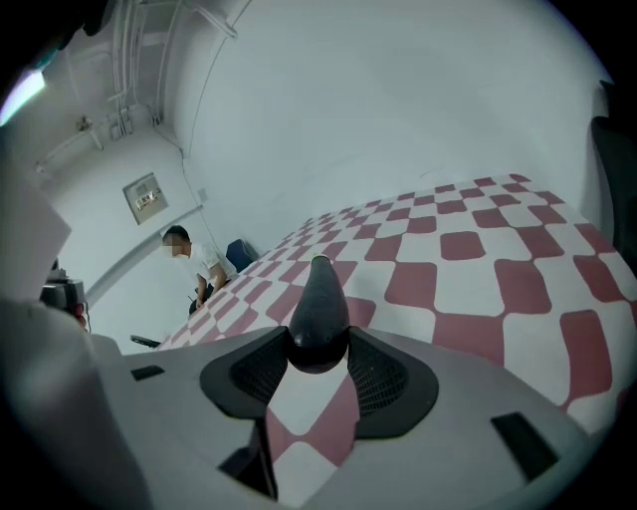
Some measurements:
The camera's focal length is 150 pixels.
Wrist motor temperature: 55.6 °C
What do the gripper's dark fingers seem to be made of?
plastic or rubber

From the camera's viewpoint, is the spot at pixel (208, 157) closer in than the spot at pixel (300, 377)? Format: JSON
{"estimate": false}

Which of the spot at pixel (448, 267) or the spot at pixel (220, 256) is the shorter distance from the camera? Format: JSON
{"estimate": "spot at pixel (448, 267)"}

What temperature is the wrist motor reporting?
55.6 °C

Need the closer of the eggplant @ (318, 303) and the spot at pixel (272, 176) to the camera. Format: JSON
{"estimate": "eggplant @ (318, 303)"}

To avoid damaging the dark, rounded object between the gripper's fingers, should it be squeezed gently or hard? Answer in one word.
gently

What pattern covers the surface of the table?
red and white checks

